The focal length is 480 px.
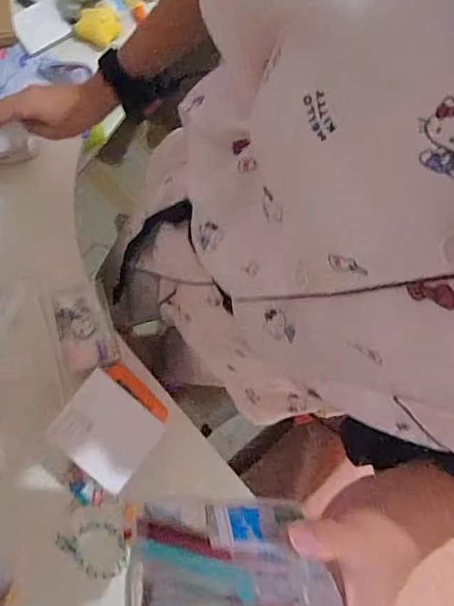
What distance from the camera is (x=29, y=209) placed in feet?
2.155

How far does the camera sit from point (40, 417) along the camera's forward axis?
0.625 meters

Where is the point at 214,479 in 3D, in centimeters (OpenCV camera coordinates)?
(-3.1, 22.8, 68.0)

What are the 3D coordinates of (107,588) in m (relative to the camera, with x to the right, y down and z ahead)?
(-0.156, 0.342, 0.606)

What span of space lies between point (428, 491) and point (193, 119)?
30.7 centimetres

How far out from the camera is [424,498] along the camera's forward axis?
37.6cm

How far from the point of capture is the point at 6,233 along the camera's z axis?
64.0cm

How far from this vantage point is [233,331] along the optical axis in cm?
45.2

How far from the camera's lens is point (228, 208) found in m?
0.342

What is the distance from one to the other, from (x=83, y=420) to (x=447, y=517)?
0.334 meters

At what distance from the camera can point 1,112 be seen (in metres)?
0.474

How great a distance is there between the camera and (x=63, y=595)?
595 mm

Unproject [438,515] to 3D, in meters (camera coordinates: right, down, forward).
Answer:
(0.125, 0.132, 0.369)

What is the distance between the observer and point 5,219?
2.107 feet

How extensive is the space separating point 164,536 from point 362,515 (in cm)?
11.7

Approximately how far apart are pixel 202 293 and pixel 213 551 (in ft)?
0.756
